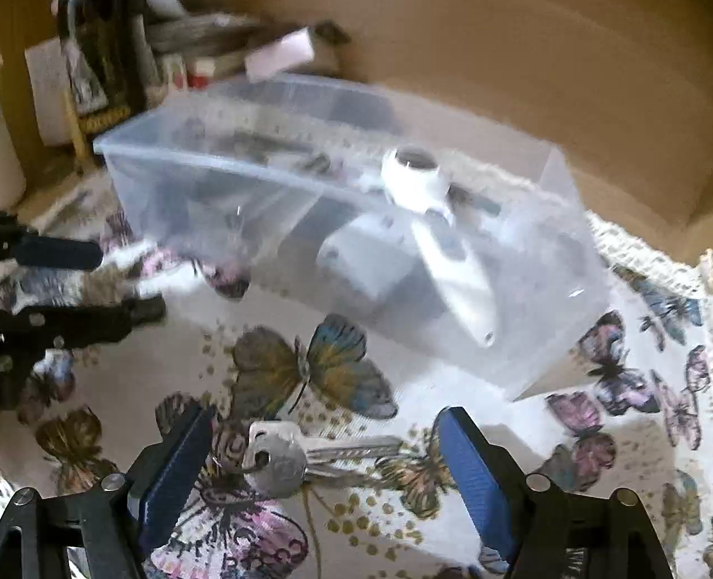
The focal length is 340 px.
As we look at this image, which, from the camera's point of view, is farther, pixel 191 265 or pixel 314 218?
pixel 191 265

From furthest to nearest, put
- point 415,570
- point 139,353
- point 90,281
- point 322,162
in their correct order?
point 322,162 → point 90,281 → point 139,353 → point 415,570

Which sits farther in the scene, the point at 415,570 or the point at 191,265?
the point at 191,265

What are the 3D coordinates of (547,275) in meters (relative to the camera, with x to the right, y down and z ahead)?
(0.064, -0.006, 0.104)

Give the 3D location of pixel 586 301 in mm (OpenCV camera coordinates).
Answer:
(80, 2, 100)

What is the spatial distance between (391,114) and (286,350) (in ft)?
0.659

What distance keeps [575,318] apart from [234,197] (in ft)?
0.473

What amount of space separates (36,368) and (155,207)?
0.116 meters

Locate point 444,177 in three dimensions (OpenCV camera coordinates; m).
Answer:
(0.059, -0.075, 0.214)

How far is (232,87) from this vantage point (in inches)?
9.19

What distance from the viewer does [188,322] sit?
158mm

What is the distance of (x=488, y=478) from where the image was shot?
72 millimetres

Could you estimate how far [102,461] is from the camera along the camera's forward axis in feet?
0.340

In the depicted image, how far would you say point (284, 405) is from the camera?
5.40 inches

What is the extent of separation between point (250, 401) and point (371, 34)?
35.6 cm

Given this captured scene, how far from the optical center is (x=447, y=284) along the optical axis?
0.419 ft

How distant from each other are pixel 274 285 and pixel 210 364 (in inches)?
2.05

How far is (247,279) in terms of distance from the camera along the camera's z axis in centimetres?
17.9

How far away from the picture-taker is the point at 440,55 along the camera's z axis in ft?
0.926

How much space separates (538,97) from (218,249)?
1.066 feet

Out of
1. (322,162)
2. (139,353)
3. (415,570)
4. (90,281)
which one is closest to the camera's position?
(415,570)

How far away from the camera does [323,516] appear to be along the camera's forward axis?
0.354 ft

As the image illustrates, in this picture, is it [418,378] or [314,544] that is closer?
[314,544]
